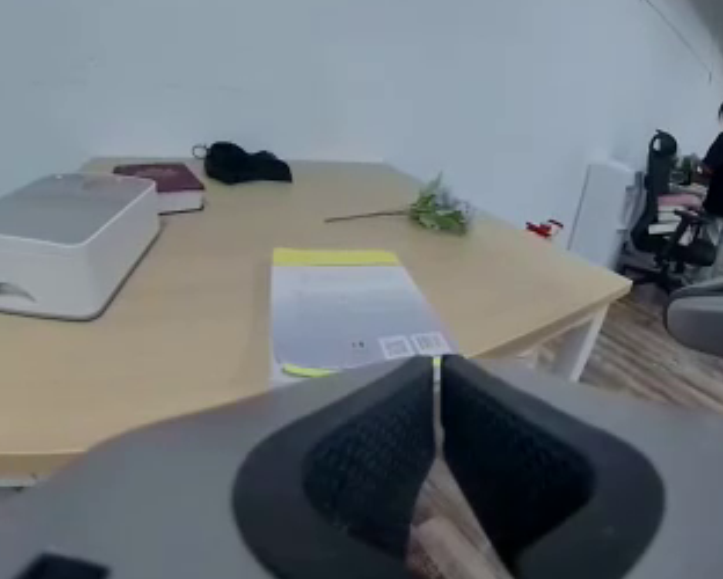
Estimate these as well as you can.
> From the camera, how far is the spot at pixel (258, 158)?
About 39.9 inches.
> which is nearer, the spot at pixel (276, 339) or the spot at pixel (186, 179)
Should be the spot at pixel (276, 339).
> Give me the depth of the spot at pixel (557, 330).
Roughly 17.9 inches from the viewpoint.
